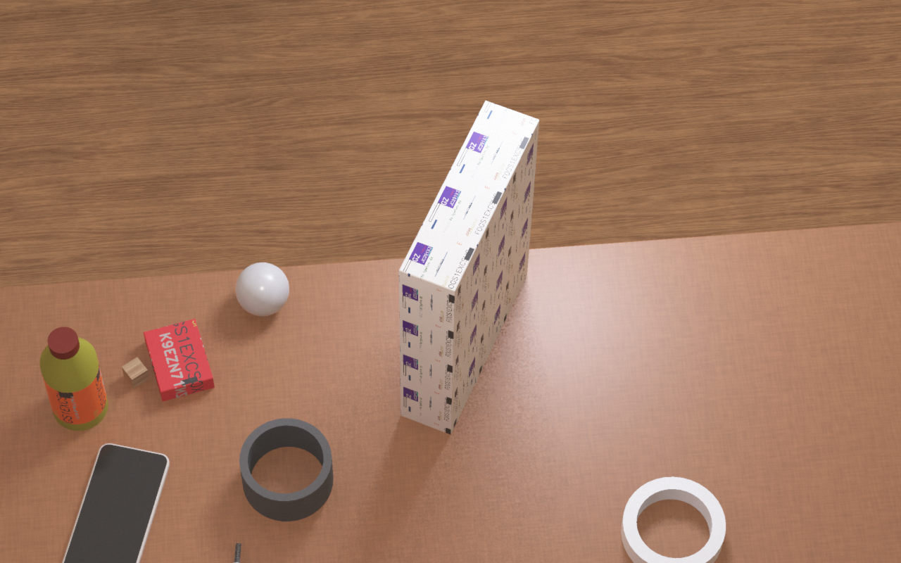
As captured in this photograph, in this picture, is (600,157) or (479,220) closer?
(479,220)

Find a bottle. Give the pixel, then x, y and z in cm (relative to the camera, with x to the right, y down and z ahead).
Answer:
(73,380), at (-37.5, 9.8, 234.8)

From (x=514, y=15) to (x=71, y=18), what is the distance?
0.712 meters

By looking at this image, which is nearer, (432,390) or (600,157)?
(432,390)

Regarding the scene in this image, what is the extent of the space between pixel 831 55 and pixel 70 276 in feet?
4.104

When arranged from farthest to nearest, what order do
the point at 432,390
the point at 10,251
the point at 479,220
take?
the point at 10,251
the point at 432,390
the point at 479,220

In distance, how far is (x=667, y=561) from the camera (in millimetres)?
2342

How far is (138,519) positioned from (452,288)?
0.436 metres

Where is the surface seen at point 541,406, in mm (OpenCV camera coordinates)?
(95, 130, 2455)

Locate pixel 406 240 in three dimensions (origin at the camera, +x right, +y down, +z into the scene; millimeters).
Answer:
(-67, -63, 3586)

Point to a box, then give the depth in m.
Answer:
(179, 359), 2.453 m

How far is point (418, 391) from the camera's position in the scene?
7.825 ft

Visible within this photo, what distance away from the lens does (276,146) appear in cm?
367.1

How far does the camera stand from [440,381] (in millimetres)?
2347

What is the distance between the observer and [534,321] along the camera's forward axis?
2507 millimetres

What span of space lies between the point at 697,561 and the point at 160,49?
67.44 inches

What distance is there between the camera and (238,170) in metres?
3.647

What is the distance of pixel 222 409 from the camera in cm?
244.9

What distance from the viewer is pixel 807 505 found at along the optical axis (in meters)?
2.401
